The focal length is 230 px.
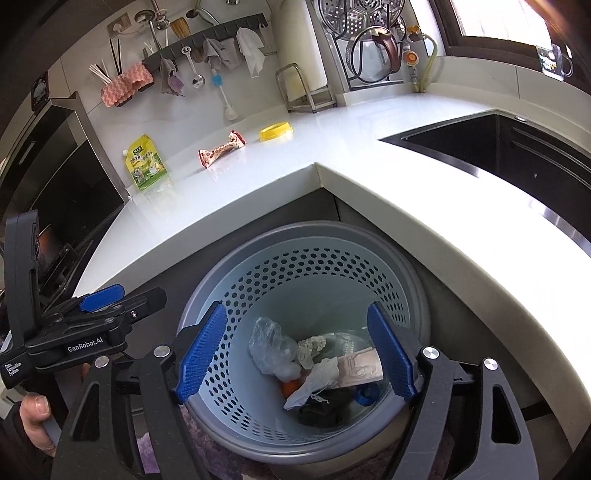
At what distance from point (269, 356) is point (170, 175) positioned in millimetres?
578

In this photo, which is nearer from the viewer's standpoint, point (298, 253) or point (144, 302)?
point (144, 302)

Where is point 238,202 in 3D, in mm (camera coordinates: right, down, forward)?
(-69, -59, 259)

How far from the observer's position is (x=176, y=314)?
1.021 ft

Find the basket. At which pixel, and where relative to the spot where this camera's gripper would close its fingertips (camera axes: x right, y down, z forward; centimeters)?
(306, 244), offset (1.2, -4.7, 16.8)

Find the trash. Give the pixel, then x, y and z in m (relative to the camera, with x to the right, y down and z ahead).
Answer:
[326, 373], at (0.045, 0.181, 0.304)

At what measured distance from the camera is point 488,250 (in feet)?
0.33

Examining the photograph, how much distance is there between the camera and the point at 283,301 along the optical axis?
14.22 inches

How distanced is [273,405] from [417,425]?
1.096 feet

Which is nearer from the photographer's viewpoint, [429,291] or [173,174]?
[429,291]

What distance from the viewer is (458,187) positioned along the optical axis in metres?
0.15

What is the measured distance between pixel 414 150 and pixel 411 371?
0.24 meters

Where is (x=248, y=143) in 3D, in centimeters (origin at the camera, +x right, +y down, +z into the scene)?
(-11.2, -25.4, 48.2)

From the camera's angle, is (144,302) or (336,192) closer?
(144,302)

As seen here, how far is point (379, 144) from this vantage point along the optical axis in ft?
0.83

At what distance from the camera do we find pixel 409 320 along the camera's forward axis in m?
0.18

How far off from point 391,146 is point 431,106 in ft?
1.00

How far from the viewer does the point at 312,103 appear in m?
0.53

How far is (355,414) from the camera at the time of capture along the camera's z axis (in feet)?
0.95
